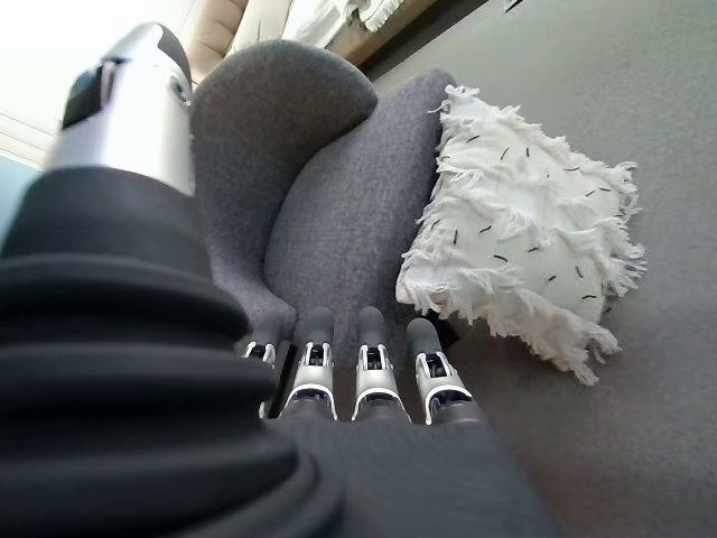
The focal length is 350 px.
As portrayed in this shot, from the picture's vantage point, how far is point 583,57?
91.1 cm

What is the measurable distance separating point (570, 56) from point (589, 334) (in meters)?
0.766

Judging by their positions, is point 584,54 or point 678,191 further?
point 584,54

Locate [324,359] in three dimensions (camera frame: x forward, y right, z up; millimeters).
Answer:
(131, -3, -42)

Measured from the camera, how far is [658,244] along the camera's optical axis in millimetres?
636

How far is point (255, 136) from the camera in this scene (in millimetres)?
1075

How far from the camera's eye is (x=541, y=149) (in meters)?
0.618

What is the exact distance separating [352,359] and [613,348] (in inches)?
17.84

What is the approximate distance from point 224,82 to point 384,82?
3.419ft

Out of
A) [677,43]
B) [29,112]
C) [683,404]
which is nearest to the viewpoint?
[683,404]

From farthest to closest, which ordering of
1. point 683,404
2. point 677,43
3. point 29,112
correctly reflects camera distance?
point 29,112, point 677,43, point 683,404

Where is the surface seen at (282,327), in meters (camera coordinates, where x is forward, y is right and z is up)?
(0.743, -0.106, -0.173)

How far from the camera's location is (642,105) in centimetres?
75.1

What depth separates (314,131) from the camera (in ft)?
3.263

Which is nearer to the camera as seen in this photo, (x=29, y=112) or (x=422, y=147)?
(x=422, y=147)

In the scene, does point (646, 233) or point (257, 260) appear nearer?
point (646, 233)

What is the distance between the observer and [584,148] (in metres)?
0.816

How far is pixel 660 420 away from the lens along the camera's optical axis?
54.8 centimetres

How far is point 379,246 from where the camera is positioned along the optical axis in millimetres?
642

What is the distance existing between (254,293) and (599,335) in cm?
67.3

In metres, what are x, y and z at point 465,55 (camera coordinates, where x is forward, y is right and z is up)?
(1.321, 0.495, 0.713)

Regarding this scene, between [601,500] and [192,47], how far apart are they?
2.882 meters

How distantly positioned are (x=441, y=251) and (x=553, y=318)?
21.1 centimetres
